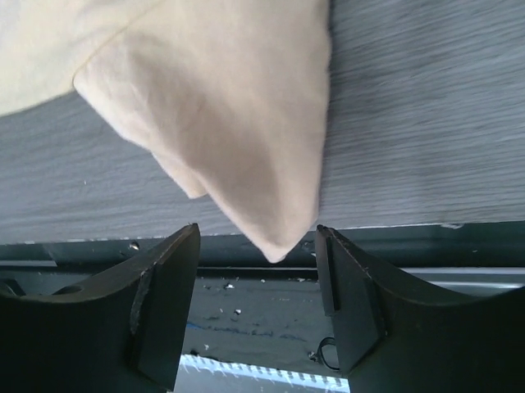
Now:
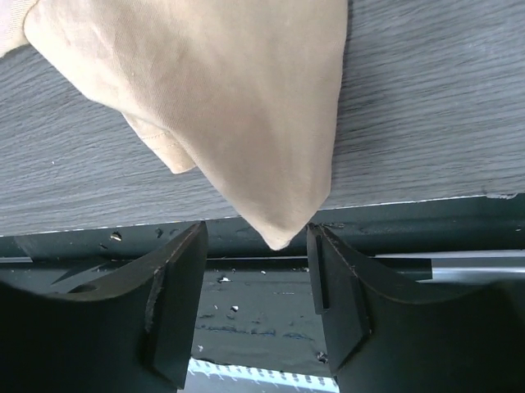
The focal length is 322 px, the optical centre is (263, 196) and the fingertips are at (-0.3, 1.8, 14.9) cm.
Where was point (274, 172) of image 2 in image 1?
[272, 199]
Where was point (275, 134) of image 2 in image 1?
[272, 171]
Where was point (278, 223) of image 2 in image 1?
[275, 241]
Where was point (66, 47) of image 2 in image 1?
[108, 98]
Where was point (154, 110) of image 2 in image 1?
[177, 152]
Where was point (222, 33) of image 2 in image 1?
[233, 90]
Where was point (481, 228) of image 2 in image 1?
[443, 249]
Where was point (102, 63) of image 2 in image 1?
[138, 114]
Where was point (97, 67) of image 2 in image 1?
[133, 116]
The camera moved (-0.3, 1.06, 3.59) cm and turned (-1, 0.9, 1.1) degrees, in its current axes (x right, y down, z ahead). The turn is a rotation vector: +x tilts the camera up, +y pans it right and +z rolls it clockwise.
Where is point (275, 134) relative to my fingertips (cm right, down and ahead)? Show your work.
In image 1: (272, 171)
Lens distortion: small
With the camera's turn undone = (272, 171) rotated by (1, -0.9, -1.1) degrees = (266, 165)
Disparity in y = 165 - 134 = 31 px
Pixels from centre = 165 - 196 = -31 px
Depth = (focal length * move down - pixels from centre * move ahead) / disparity = (322 * 1.06 - (-31) * 3.59) / 31 = (341.32 - (-111.29)) / 31 = 452.61 / 31 = 14.6 cm
Right of the camera = (x - centre x) * depth / focal length = (275 - 263) * 14.6 / 322 = 0.5 cm
Down from the camera = (y - centre y) * depth / focal length = (134 - 196) * 14.6 / 322 = -2.8 cm
Offset = (right, down, depth) - fingertips = (0.5, -2.8, 14.6) - (-0.3, 1.8, 14.9) = (0.8, -4.6, -0.3) cm
Would closing now pinch that exact spot? no
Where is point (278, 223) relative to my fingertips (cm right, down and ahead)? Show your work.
In image 1: (275, 241)
Lens distortion: small
With the camera's turn undone = (275, 241) rotated by (1, -0.9, -1.1) degrees = (271, 235)
Disparity in y = 235 - 223 = 12 px
Pixels from centre = 235 - 196 = 39 px
Depth = (focal length * move down - pixels from centre * move ahead) / disparity = (322 * 1.06 - 39 * 3.59) / 12 = (341.32 - 140.01) / 12 = 201.31 / 12 = 16.8 cm
Right of the camera = (x - centre x) * depth / focal length = (278 - 263) * 16.8 / 322 = 0.8 cm
Down from the camera = (y - centre y) * depth / focal length = (223 - 196) * 16.8 / 322 = 1.4 cm
Offset = (right, down, depth) - fingertips = (0.8, 1.4, 16.8) - (-0.3, 1.8, 14.9) = (1.1, -0.4, 1.9) cm
Would closing now pinch that exact spot? maybe
